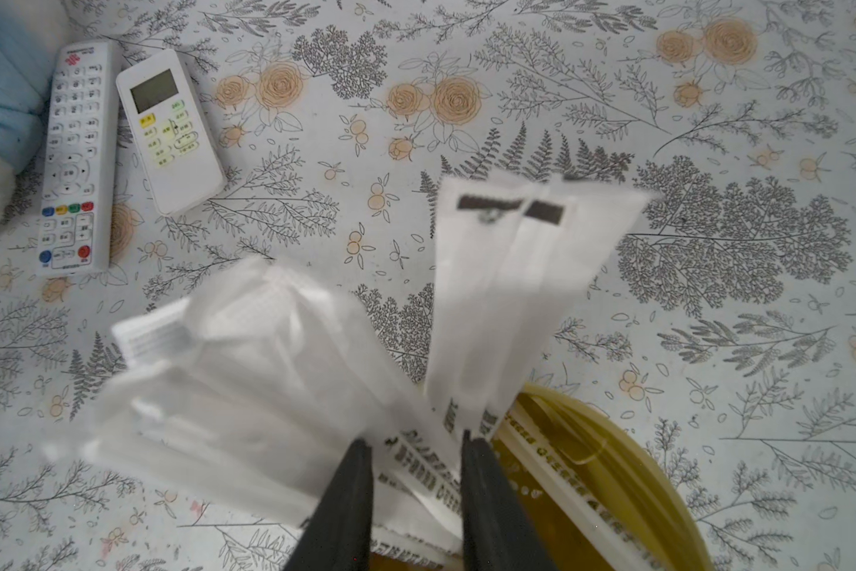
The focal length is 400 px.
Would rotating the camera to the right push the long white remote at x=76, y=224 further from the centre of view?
yes

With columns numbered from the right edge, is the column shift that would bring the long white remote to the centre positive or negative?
negative

